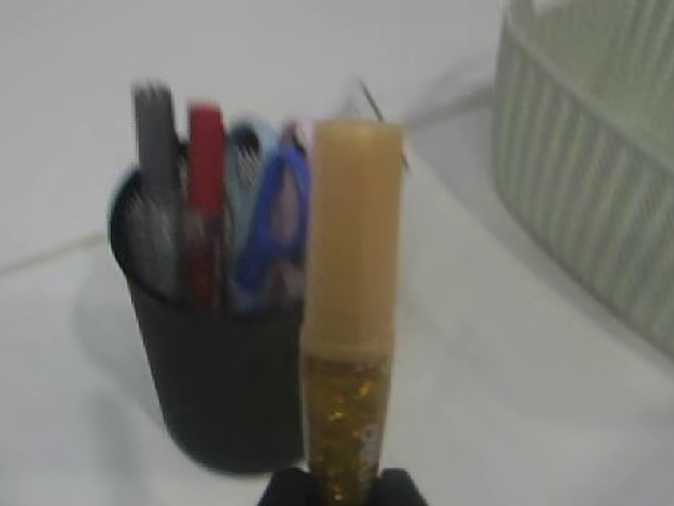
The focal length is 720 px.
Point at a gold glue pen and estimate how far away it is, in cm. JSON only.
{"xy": [354, 155], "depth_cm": 9.4}
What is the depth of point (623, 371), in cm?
33.0
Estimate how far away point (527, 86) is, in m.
0.318
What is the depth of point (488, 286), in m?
0.355
